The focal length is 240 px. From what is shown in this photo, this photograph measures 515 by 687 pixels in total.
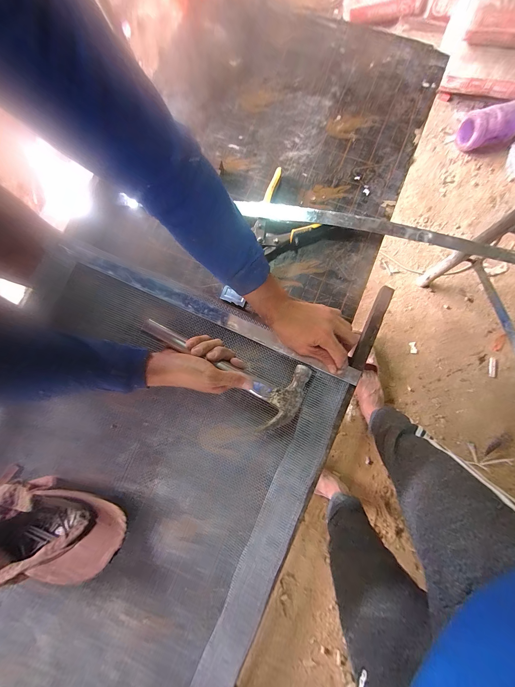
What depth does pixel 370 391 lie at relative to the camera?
0.97m

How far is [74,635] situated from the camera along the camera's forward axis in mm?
415

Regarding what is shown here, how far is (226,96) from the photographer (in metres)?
0.55

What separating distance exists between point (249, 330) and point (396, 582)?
21.15 inches

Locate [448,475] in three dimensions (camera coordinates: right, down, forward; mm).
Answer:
(327, 226, 418)

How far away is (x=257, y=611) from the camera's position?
375mm

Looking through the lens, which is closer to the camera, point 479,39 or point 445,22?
point 479,39

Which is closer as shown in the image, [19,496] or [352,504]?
[19,496]

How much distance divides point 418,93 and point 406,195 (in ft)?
2.55

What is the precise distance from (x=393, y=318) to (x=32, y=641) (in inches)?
52.22

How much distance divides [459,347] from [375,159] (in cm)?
90.3

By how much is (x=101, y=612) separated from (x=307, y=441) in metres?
0.46

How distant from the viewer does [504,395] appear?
990 mm

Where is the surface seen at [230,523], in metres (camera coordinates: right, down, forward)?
(-0.047, 0.312, 0.424)

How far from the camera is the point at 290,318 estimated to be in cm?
39.6

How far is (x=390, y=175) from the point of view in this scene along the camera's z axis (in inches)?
19.65

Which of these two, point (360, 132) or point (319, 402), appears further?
point (360, 132)

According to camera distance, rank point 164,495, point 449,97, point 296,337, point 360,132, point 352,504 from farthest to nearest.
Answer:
point 449,97, point 352,504, point 360,132, point 164,495, point 296,337

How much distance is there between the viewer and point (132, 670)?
0.40m

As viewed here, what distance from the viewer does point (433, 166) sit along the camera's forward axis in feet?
3.87

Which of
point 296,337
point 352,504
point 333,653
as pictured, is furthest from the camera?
point 333,653

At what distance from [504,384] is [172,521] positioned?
130.3cm

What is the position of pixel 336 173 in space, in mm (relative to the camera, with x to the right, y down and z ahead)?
(161, -347, 500)
